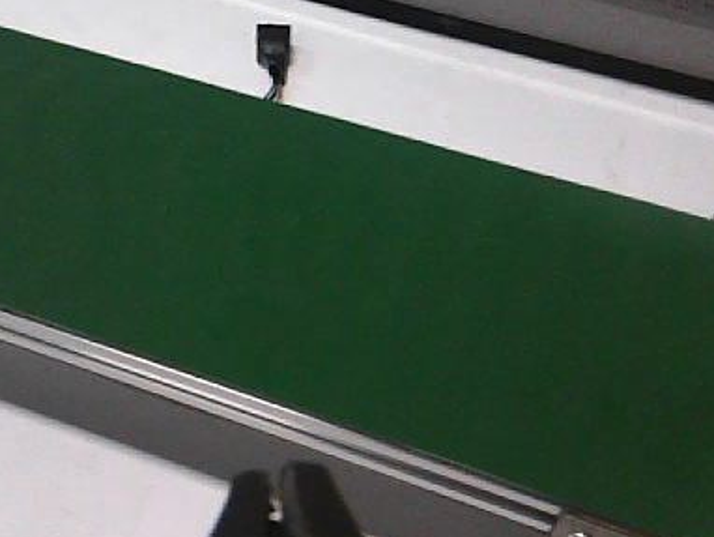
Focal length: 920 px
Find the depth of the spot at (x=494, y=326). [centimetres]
34.3 cm.
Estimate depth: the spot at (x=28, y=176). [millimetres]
373 mm.
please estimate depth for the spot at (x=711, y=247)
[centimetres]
37.7 cm.
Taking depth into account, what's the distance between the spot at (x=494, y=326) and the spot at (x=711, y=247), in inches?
3.9 in.
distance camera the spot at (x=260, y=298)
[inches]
13.5 in.
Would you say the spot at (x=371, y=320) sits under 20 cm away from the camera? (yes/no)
No.
